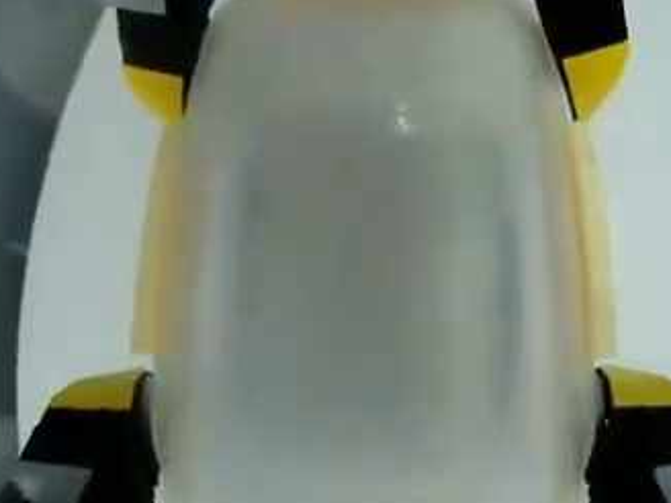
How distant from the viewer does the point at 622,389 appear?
8.2cm

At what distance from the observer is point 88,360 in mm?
177

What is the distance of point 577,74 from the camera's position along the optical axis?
0.093m

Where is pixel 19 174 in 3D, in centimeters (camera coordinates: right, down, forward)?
(-19.2, -3.5, 20.9)

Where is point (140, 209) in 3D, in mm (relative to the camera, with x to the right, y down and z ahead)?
(-91, -16, 188)

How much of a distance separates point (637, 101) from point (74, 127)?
30.2 centimetres

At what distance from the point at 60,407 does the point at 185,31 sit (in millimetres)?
98

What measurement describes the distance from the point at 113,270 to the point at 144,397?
110 millimetres

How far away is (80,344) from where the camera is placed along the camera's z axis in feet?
0.586

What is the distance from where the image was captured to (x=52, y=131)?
0.728 ft

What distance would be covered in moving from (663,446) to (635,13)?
24.4 centimetres

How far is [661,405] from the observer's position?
71 millimetres

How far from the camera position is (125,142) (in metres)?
0.196

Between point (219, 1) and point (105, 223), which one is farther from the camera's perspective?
point (219, 1)

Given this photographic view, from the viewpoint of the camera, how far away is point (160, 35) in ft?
0.316

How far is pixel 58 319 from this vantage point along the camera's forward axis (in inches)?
7.16

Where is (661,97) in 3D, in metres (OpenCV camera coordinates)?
(0.172, -0.073, 0.170)

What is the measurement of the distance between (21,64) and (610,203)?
34.0 cm

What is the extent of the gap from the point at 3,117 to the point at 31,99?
23mm
